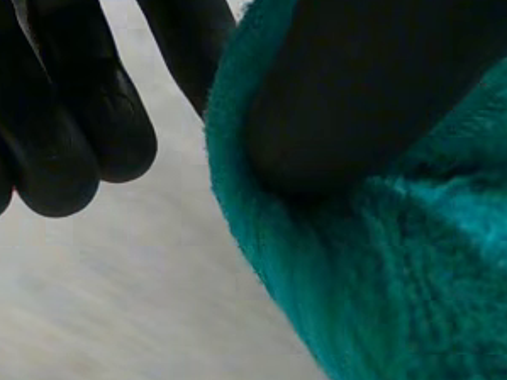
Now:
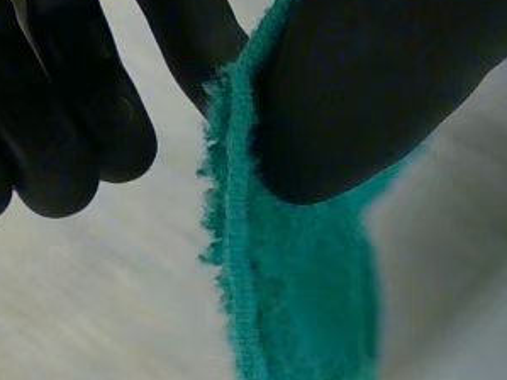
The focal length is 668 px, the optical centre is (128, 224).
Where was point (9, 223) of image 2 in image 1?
out of view
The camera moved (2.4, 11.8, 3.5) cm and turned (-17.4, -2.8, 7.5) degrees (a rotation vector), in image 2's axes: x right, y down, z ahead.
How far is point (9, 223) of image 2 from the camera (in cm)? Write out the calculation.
In image 1: out of view, so can't triangulate
Estimated depth ≈ 52.2 cm
